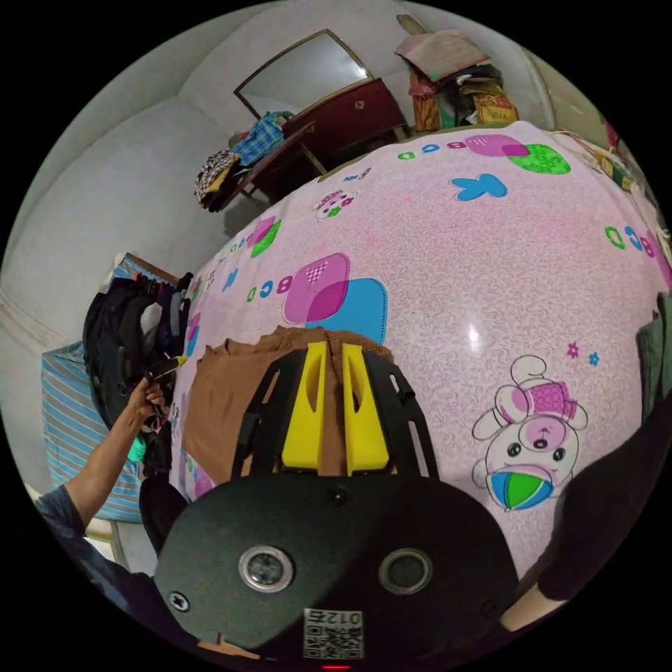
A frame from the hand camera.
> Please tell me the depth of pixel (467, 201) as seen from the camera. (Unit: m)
0.235
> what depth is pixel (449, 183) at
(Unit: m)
0.262
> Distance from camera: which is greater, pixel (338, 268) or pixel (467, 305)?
pixel (338, 268)
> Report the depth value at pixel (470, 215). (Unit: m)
0.226
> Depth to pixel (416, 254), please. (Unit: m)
0.265
